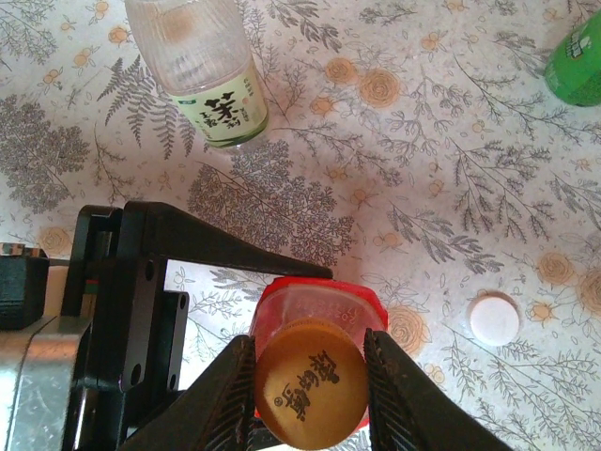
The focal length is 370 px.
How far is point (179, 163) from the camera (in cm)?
34.0
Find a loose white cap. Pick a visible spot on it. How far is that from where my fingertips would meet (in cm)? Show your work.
Where the fingertips would meet: pixel (309, 351), depth: about 9.6 cm
Loose white cap: pixel (494, 318), depth: about 29.2 cm
Ahead = object depth - fingertip depth = 29.2 - 9.6 = 19.6 cm
Right of the fingertips: about 15.3 cm
Down from the fingertips: about 3.9 cm
Straight-line distance = sqrt(ahead^2 + right^2 + down^2) = sqrt(19.6^2 + 15.3^2 + 3.9^2) = 25.2 cm
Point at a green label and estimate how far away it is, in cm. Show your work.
Position in the image: (223, 111)
Edge pixels: (193, 124), (263, 95)
Apparent span = sqrt((263 - 193)^2 + (124 - 95)^2) = 76 px
Real span: about 5.5 cm
Depth = focal length * real span / apparent span = 370 * 5.5 / 76 = 26.8 cm
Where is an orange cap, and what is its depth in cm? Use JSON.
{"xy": [310, 381], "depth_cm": 8.8}
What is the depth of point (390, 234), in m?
0.319
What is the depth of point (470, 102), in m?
0.334
